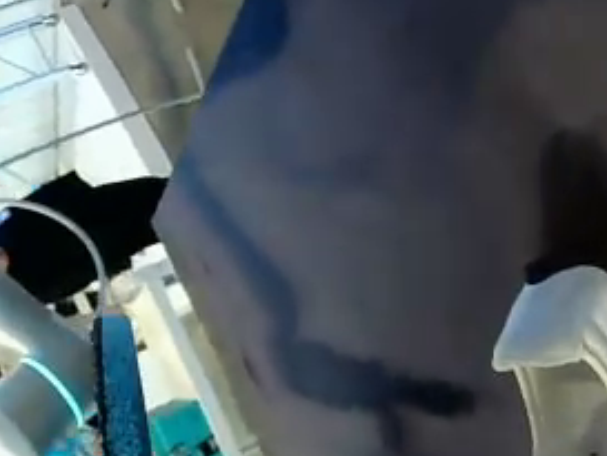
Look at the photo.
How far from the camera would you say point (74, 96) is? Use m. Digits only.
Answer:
3.220
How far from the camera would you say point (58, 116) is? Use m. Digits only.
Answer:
3.643
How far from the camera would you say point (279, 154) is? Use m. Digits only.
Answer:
0.519
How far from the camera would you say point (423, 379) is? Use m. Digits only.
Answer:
0.441
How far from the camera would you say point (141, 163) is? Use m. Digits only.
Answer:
2.669
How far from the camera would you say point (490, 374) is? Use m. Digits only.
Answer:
0.367
